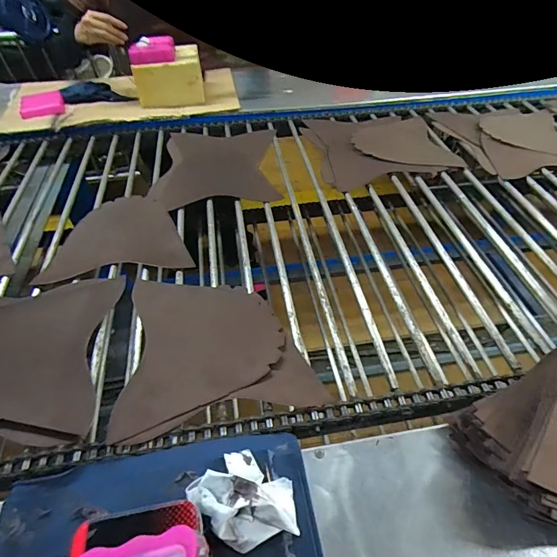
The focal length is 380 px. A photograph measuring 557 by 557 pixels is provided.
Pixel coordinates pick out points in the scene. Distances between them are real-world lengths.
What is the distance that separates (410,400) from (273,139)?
70.3cm

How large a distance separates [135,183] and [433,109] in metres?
0.82

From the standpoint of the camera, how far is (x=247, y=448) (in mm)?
430

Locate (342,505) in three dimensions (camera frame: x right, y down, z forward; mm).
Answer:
(66, 236, 396)

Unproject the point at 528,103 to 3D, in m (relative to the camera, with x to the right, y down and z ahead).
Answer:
(0.701, -0.490, 1.072)

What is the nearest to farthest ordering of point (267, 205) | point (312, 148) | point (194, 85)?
point (267, 205)
point (312, 148)
point (194, 85)

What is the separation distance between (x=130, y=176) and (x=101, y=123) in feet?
0.85

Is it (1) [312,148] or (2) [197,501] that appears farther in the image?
(1) [312,148]

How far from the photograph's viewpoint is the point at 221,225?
808 mm

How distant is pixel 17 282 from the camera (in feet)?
2.22

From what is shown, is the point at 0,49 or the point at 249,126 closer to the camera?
the point at 249,126

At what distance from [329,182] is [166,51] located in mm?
574

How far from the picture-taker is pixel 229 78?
112.6 centimetres

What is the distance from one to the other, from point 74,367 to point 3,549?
0.21 meters

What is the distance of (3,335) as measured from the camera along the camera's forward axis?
549 mm

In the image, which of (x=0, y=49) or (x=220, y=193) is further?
(x=0, y=49)

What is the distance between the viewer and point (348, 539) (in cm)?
37.8

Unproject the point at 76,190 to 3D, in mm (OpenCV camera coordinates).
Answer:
(-438, -190, 830)

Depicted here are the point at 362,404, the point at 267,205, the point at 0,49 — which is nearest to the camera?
the point at 362,404

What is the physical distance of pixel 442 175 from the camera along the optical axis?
0.84 m

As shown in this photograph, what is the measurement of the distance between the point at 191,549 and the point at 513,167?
0.93 meters

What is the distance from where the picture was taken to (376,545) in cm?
37.5

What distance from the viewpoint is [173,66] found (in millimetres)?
949
